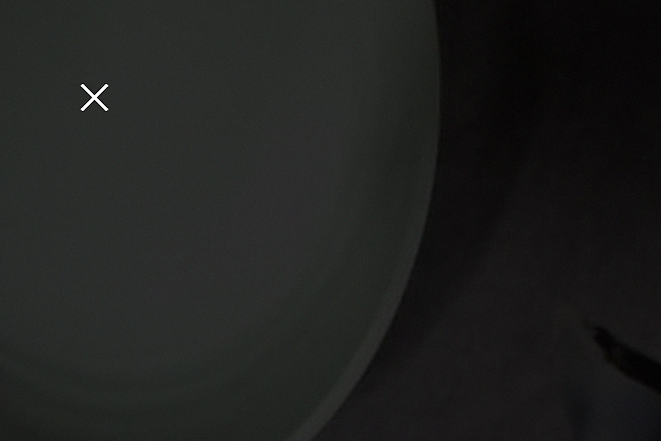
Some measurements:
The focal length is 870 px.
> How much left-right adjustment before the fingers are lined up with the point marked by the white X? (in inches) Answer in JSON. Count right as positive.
{"right_in": -2}
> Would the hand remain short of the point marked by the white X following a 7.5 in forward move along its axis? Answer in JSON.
{"estimate": false}
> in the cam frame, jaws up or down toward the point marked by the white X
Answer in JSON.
{"estimate": "up"}
